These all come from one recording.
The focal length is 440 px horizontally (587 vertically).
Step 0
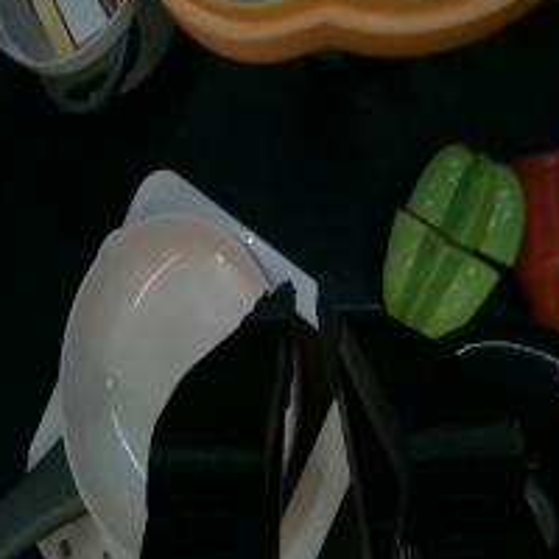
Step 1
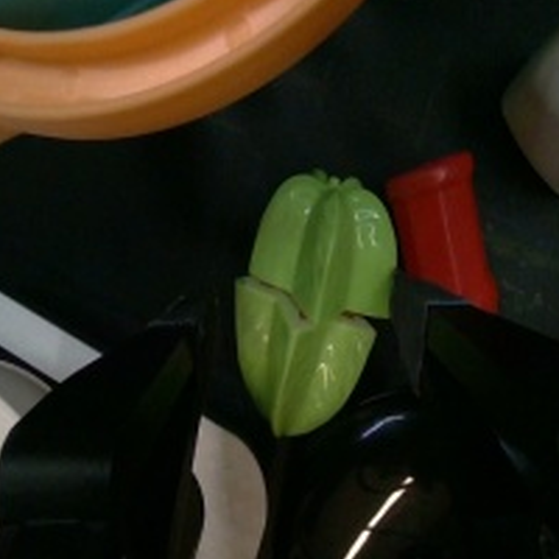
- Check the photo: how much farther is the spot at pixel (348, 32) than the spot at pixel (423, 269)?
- Around 2.8 centimetres deeper.
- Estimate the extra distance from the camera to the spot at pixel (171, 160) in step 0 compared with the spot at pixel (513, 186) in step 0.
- Roughly 8.5 centimetres farther from the camera.
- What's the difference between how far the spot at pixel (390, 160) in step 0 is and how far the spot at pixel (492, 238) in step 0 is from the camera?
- 4.7 centimetres.
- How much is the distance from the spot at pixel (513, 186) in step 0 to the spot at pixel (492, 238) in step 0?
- My estimate is 1.9 centimetres.
